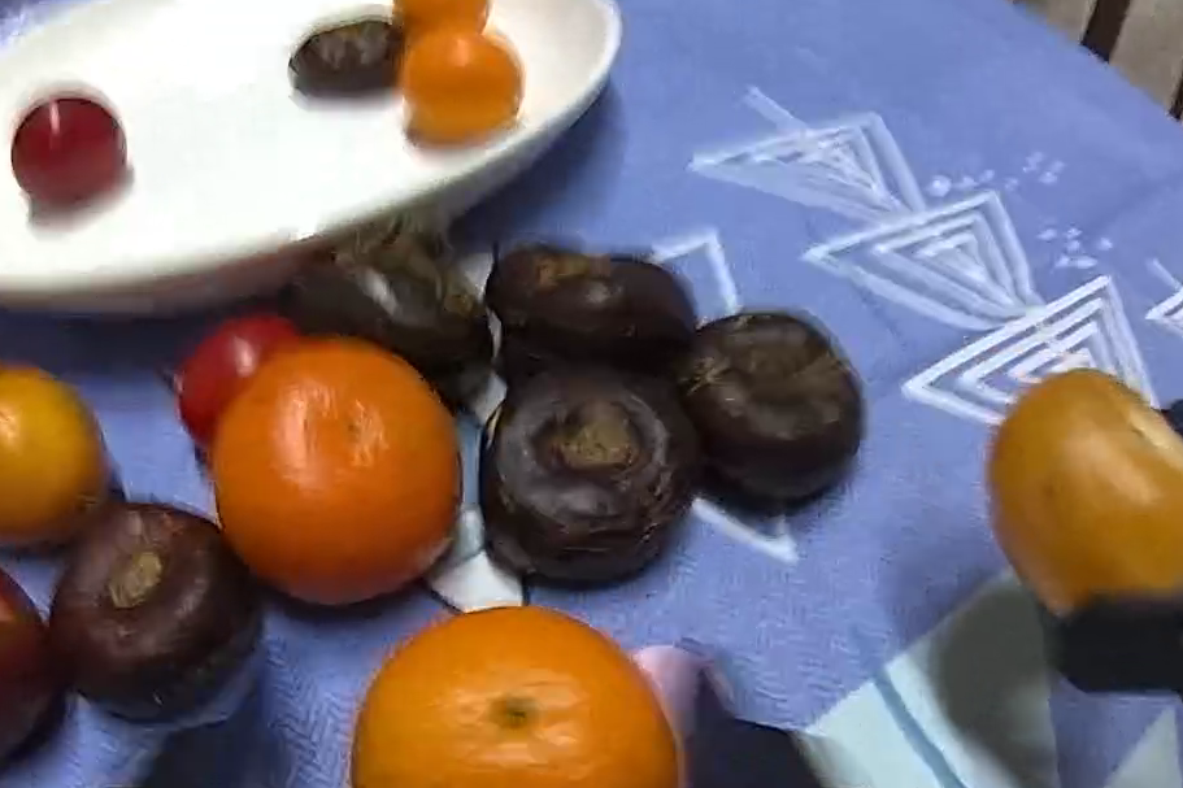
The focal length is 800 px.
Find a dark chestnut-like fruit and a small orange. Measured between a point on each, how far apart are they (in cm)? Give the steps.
Dark chestnut-like fruit: at (590, 456), depth ≈ 13.8 cm
Small orange: at (510, 766), depth ≈ 8.9 cm
Gap across the image ≈ 4.0 cm
Depth gap = 13.8 - 8.9 = 4.9 cm
Straight-line distance = √(gap across the image² + depth gap²) = √(4.0² + 4.9²) = 6.3 cm
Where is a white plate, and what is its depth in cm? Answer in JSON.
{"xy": [243, 174], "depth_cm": 22.9}
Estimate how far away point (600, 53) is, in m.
0.206
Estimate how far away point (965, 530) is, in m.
0.144
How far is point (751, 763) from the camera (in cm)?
8.8
